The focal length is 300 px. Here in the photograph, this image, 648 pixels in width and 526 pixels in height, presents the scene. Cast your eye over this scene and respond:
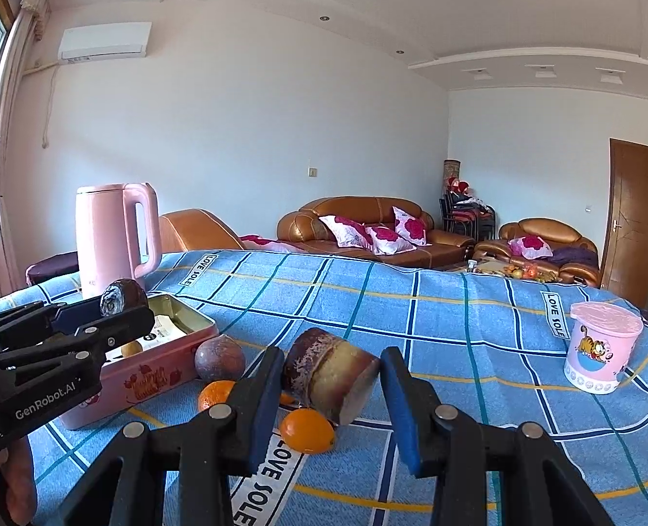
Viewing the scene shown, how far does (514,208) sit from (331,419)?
434.7cm

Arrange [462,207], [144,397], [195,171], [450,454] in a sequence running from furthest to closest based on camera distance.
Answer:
[462,207] → [195,171] → [144,397] → [450,454]

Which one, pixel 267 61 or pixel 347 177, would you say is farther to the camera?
pixel 347 177

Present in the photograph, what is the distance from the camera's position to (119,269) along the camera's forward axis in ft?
1.446

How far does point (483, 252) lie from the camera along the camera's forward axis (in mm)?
2996

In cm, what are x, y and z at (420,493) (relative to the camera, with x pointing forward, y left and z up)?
(14.4, -6.3, -15.0)

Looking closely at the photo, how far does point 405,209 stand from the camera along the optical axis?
10.937 feet

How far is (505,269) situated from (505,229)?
5.957ft

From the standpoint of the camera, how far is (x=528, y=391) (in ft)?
0.770

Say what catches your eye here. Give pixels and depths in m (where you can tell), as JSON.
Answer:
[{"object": "pink-sided tin", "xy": [143, 375], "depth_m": 0.224}, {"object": "purple round fruit", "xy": [220, 358], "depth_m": 0.248}, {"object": "pink lidded cup", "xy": [603, 348]}]

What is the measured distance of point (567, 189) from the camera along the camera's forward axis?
2828 mm

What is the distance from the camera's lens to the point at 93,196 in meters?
0.391

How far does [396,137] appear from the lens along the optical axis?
3.509 m

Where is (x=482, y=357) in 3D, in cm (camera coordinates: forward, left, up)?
(30.1, -18.5, -10.9)

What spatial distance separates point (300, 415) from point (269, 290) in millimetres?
288

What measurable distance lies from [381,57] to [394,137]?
1.127 m

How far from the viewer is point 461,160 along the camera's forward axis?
4.057 m

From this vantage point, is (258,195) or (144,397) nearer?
(144,397)
